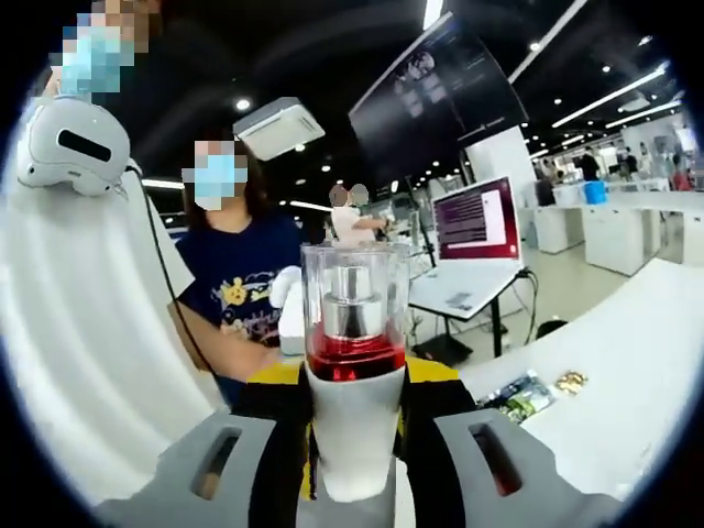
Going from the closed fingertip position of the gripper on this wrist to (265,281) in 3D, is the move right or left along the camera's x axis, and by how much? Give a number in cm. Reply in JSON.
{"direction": "left", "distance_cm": 19.6}

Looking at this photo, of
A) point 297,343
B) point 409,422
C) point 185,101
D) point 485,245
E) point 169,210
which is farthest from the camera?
point 169,210

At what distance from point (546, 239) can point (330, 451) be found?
155.48 inches

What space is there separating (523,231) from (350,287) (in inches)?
177.99

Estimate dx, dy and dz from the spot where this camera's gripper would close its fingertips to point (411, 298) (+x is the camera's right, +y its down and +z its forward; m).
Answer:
(0.149, 0.051, 0.495)

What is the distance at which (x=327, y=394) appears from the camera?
76mm

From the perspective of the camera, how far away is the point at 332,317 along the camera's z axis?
0.250 ft

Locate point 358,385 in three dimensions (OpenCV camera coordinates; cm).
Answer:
(0.1, 4.5, 7.5)

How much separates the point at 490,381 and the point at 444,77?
0.725 meters

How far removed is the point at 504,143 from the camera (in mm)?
3375

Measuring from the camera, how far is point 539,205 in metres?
2.694

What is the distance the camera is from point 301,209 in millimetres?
4784

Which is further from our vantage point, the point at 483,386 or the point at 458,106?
the point at 458,106

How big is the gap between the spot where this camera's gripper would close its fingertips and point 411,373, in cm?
4.1

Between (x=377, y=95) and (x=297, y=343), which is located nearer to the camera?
(x=297, y=343)

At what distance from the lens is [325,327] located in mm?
78

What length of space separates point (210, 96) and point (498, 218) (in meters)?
2.542

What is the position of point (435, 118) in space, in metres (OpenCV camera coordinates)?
(0.215, -0.377, 0.508)

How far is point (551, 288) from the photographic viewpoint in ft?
5.940

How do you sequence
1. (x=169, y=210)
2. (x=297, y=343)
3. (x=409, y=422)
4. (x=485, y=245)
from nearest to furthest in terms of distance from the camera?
(x=409, y=422), (x=297, y=343), (x=485, y=245), (x=169, y=210)

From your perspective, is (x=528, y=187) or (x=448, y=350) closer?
(x=448, y=350)

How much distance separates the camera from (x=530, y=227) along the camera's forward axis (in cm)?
311.4

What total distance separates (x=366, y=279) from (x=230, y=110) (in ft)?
9.186

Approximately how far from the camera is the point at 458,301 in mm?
483

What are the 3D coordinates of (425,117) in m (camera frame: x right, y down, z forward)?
(0.196, -0.394, 0.533)

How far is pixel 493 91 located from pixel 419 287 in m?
0.574

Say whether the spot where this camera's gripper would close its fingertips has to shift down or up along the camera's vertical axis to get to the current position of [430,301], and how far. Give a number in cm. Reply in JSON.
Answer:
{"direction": "down", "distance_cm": 4.8}
